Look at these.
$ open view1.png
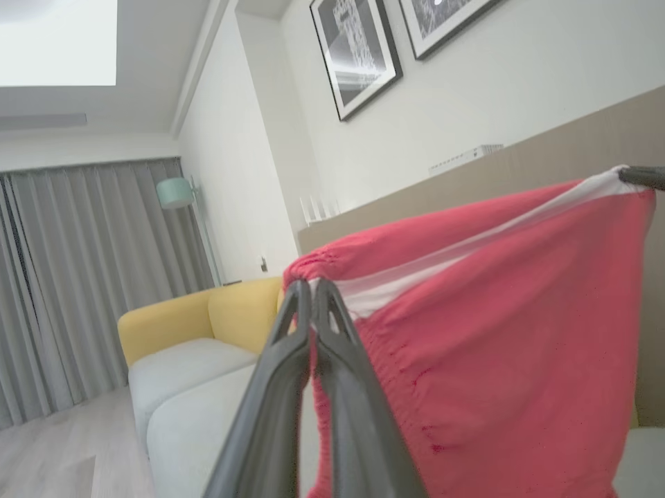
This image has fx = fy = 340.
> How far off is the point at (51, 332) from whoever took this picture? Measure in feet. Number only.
8.6
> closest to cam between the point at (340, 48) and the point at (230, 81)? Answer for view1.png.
point at (340, 48)
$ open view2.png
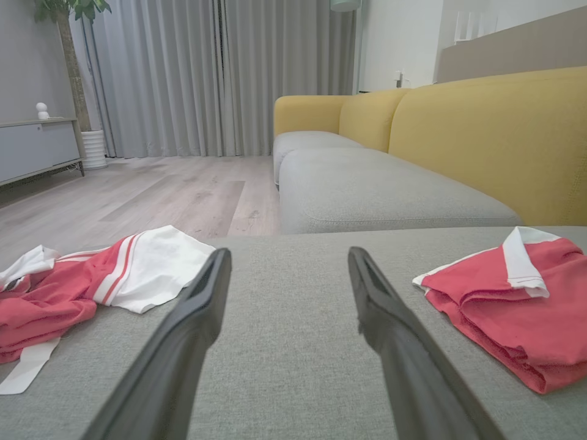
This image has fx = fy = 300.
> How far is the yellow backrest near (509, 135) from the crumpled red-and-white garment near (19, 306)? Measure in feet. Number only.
3.5
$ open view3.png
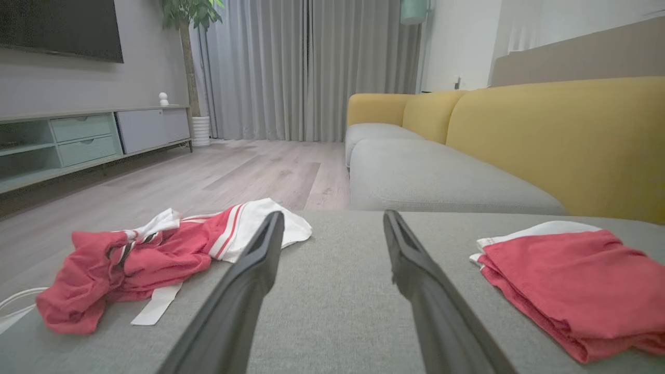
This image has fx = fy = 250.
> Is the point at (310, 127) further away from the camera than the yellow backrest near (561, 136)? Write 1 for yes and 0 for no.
1
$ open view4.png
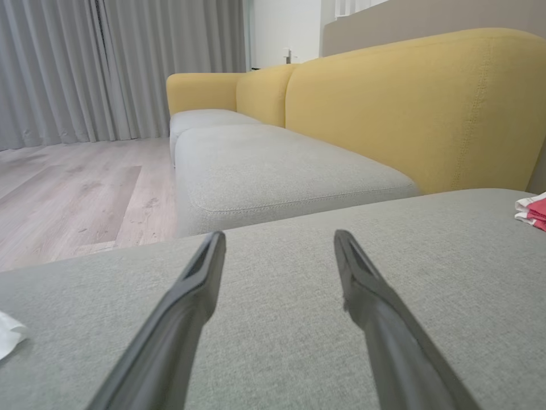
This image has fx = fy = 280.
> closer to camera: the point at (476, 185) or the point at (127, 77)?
point at (476, 185)
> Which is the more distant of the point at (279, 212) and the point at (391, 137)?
point at (391, 137)
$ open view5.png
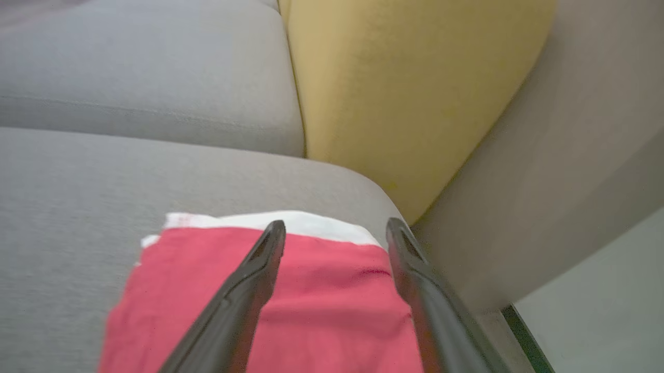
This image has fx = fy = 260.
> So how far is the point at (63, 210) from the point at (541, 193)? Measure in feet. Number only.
1.9
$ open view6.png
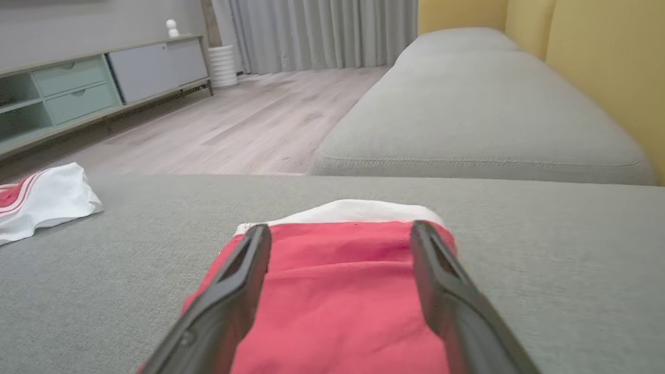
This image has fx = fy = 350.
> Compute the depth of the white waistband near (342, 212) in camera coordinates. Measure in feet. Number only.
0.8
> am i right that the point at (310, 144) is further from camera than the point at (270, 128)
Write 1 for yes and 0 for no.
0
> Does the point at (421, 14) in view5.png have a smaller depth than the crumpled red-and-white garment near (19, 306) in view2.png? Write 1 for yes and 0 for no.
0
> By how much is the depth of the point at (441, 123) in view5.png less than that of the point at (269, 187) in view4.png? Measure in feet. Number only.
0.6
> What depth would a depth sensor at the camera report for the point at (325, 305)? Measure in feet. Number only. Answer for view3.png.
0.8
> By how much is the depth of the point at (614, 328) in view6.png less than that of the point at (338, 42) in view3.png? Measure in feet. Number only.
10.3
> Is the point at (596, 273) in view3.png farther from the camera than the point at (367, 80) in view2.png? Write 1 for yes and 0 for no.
0
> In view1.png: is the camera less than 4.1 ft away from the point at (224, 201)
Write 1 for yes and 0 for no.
0
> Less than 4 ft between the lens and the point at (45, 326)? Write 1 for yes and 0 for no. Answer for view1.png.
0
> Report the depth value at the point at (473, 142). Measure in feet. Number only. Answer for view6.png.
1.9
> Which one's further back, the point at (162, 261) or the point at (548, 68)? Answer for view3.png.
point at (548, 68)
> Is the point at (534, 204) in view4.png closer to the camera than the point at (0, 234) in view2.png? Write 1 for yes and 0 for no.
1
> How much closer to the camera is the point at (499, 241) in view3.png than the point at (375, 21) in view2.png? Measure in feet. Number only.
7.9
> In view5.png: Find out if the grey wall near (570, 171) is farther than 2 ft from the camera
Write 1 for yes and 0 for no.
0
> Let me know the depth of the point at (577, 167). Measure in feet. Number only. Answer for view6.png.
1.7
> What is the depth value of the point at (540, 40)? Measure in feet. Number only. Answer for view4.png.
2.0
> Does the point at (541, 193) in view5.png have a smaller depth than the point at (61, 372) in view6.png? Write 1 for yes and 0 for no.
0
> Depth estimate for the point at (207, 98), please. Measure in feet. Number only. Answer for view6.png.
9.9
